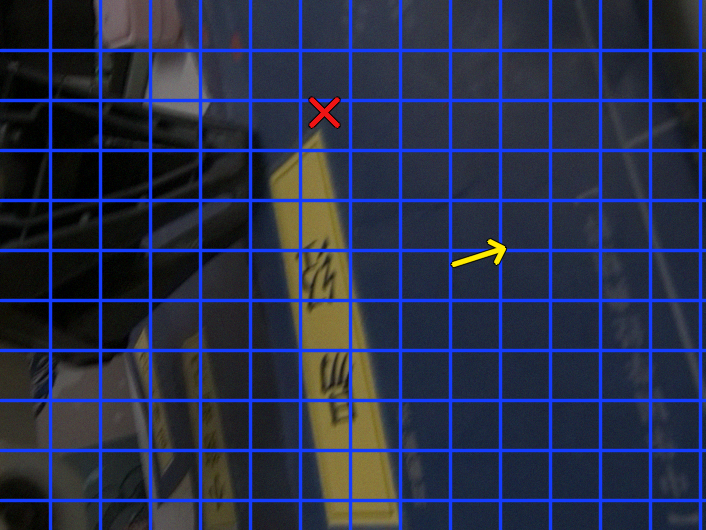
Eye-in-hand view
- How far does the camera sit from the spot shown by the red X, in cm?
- 15.5 cm
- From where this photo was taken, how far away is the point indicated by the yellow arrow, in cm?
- 10.7 cm
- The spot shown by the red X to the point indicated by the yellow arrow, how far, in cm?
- 6.9 cm
